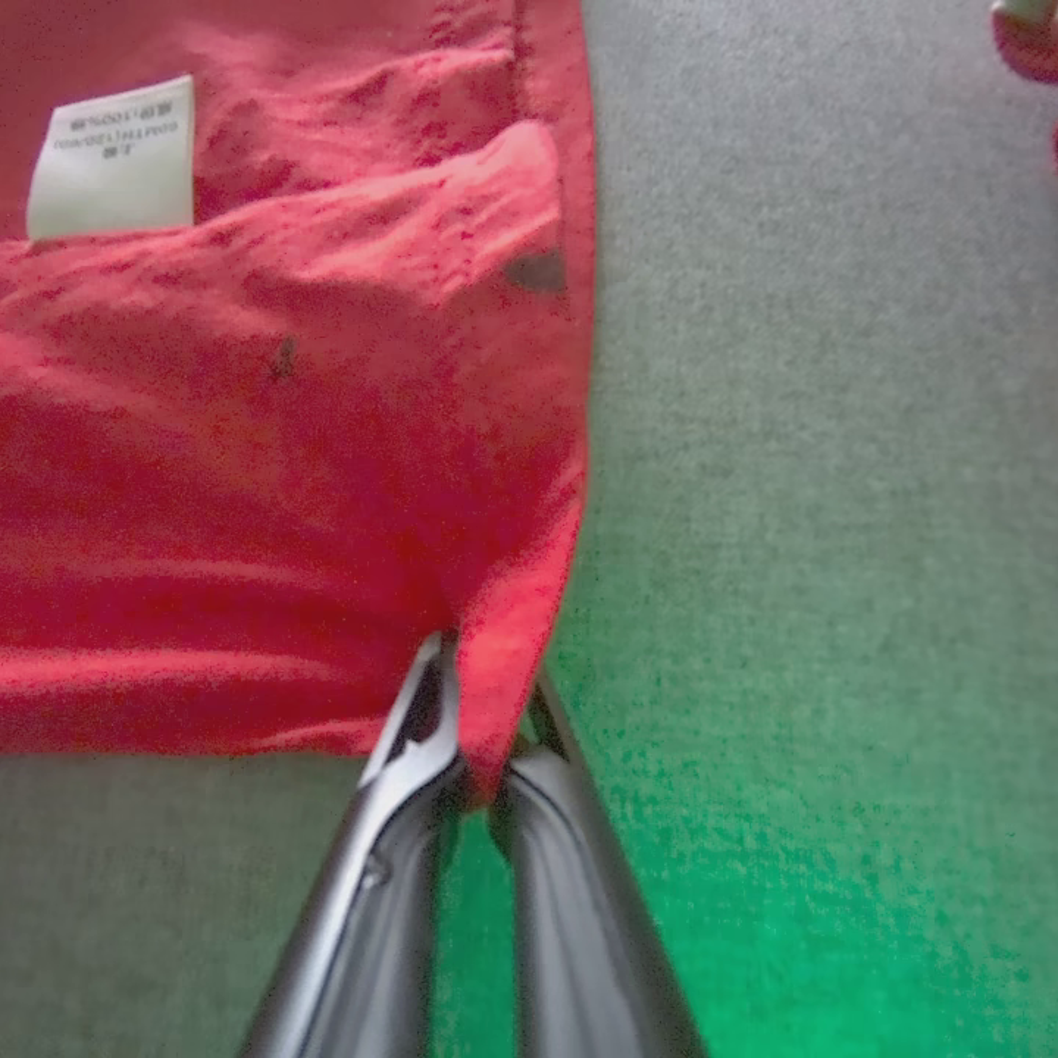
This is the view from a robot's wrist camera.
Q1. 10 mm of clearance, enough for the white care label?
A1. No.

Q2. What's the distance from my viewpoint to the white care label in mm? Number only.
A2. 126

